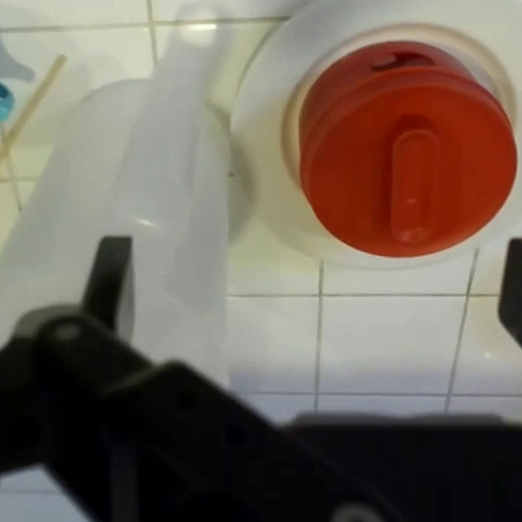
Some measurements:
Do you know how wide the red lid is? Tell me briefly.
Just about 11.2 cm.
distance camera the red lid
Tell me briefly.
Looks like 36.1 cm.
